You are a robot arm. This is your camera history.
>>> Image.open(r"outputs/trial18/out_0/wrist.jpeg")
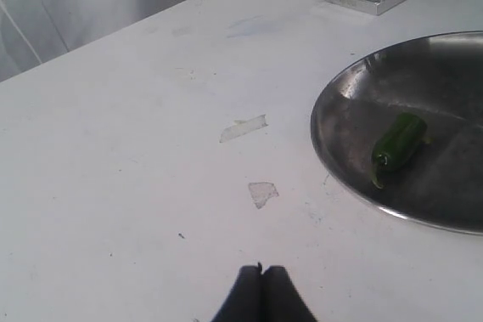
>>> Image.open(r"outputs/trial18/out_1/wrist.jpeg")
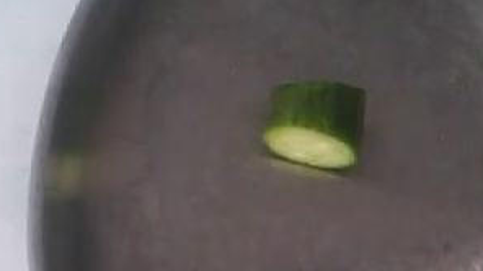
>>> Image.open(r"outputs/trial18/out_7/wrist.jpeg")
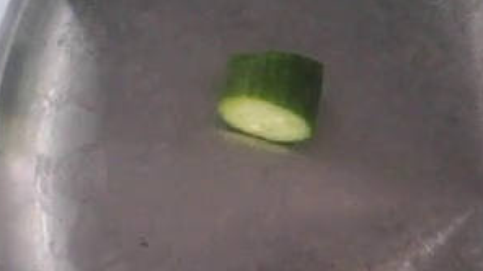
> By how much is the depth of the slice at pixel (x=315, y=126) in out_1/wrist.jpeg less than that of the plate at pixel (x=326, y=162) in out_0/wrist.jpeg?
158 millimeters
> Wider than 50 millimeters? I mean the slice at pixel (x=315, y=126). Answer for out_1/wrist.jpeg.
no
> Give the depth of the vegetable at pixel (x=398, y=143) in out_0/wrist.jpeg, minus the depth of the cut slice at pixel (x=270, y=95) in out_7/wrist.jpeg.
138 millimeters
